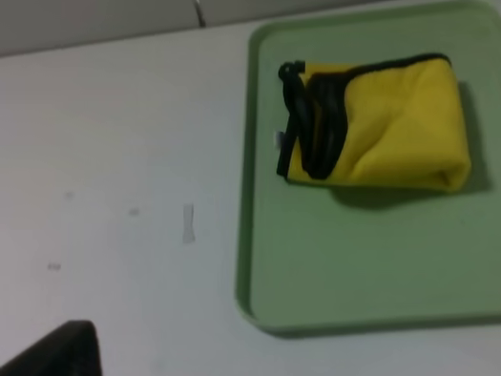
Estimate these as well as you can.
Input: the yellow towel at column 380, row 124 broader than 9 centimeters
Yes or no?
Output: yes
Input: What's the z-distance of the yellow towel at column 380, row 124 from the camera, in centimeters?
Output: 48.5 centimeters
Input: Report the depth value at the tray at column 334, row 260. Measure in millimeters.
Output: 458 millimeters
